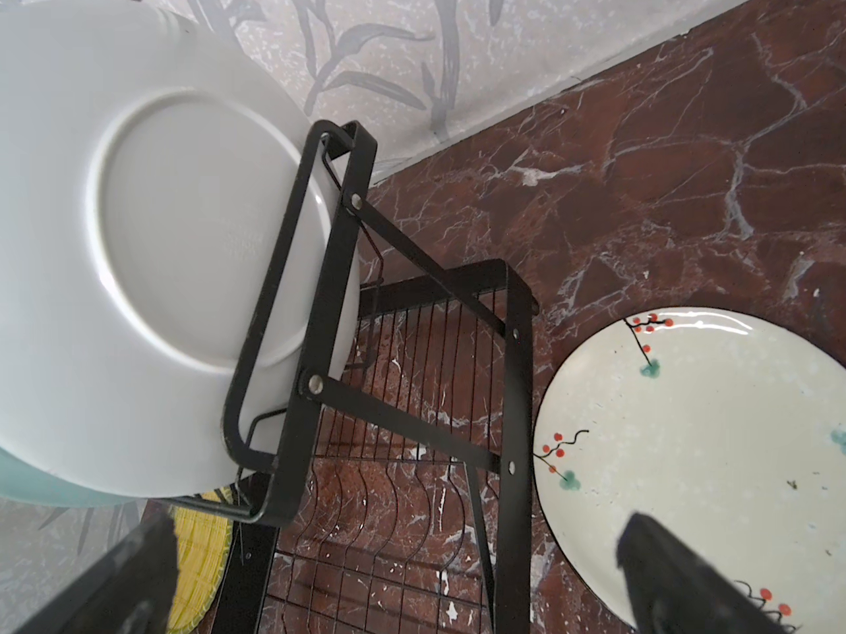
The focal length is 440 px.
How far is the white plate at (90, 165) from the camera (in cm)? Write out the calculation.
Actual size ≈ 16.5 cm
Opposite edges: (28, 462), (127, 0)
Size in pixels = √((127 − 28)² + (462 − 0)²) = 472 px
Depth = focal length × actual size / size in pixels = 440 × 16.5 / 472 = 15.4 cm
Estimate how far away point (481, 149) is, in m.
0.560
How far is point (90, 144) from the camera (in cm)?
15.3
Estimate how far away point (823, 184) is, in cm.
31.5
